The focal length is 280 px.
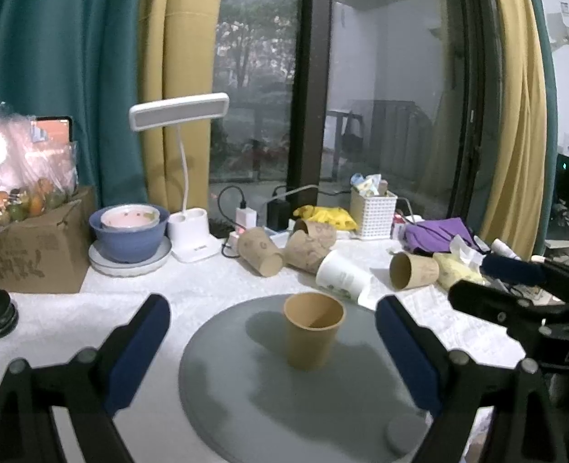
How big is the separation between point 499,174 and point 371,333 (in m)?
1.032

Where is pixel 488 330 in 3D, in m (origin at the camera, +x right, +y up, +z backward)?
(0.357, -0.173, -0.367)

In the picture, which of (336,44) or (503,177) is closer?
(336,44)

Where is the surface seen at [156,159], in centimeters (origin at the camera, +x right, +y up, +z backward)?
(-25.8, 14.6, -50.8)

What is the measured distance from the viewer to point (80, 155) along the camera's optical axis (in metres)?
0.466

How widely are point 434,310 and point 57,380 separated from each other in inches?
20.22

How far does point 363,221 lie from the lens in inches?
26.79

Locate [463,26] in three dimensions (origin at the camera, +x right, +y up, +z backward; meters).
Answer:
(0.856, 0.937, -0.823)

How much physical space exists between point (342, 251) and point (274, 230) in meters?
0.168

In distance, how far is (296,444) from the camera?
0.708 ft

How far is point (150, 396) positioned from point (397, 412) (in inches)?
10.92

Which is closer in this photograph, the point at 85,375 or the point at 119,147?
the point at 85,375

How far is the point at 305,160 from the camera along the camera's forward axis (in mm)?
726

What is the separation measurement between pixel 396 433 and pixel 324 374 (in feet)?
0.392

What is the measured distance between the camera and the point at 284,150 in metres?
0.772

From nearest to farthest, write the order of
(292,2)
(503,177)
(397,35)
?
(292,2) → (397,35) → (503,177)

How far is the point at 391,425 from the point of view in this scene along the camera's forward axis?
0.229m

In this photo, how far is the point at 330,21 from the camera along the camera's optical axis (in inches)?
23.38

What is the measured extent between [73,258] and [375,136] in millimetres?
893

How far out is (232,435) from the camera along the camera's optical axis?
21.9cm

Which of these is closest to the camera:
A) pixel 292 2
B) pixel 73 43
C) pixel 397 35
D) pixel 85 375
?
pixel 85 375

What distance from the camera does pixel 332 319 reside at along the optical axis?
1.071 ft

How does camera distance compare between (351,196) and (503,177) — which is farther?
(503,177)
